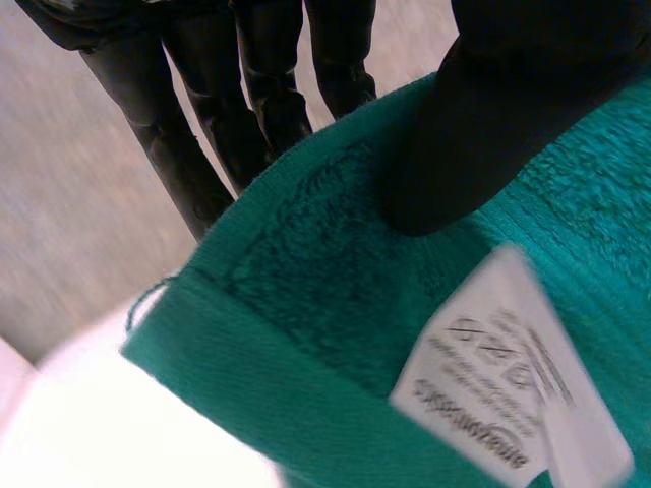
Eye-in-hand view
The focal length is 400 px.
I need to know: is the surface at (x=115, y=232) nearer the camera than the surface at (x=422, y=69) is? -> yep
